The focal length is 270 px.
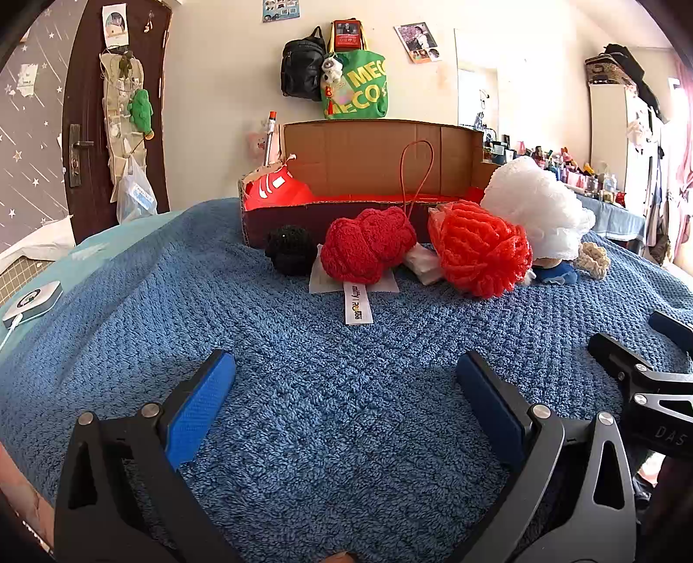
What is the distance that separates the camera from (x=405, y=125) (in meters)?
0.41

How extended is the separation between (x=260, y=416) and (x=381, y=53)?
5.323 ft

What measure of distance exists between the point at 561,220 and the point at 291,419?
0.610 feet

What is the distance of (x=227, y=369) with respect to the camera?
0.316 ft

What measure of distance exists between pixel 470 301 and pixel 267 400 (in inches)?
5.05

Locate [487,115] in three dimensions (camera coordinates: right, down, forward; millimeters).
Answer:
(860, -1000, 1232)

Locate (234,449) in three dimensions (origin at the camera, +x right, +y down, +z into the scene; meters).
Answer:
(-0.037, 0.056, 0.071)

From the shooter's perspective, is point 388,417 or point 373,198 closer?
point 388,417

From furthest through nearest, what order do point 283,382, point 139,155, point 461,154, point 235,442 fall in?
1. point 139,155
2. point 461,154
3. point 283,382
4. point 235,442

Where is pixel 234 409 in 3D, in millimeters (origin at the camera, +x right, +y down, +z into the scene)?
(-42, 48, 87)

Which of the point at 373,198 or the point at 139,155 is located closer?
the point at 373,198

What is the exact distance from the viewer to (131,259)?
8.97 inches

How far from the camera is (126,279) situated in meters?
0.18

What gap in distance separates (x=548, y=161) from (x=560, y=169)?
0.09m

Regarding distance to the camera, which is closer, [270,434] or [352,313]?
[270,434]

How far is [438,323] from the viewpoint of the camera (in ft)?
0.45

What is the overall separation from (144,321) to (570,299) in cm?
28.6

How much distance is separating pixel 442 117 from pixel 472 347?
5.108ft

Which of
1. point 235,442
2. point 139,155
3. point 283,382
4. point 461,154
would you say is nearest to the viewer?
point 235,442

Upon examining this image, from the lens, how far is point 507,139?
50.84 inches

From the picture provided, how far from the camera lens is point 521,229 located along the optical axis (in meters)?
0.14

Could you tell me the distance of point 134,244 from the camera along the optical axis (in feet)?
0.95

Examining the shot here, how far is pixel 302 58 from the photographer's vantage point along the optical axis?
888mm
